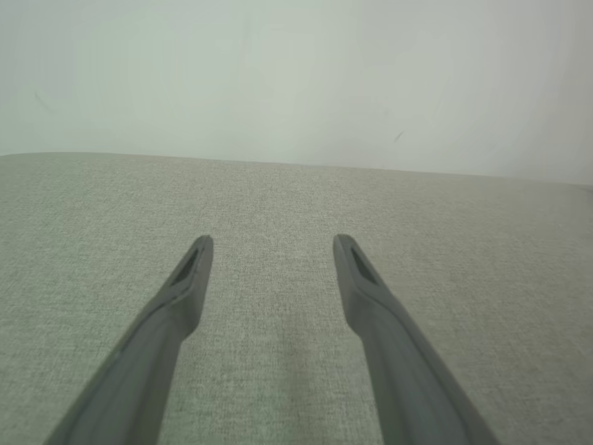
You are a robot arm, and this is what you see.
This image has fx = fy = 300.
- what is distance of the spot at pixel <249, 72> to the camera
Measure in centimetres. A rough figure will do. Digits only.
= 46
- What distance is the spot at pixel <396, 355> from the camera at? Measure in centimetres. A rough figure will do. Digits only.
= 7
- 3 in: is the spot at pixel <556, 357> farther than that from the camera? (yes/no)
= Yes.
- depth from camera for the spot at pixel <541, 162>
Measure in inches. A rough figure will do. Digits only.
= 24
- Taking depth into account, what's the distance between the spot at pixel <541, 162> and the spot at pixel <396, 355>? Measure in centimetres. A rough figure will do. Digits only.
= 73
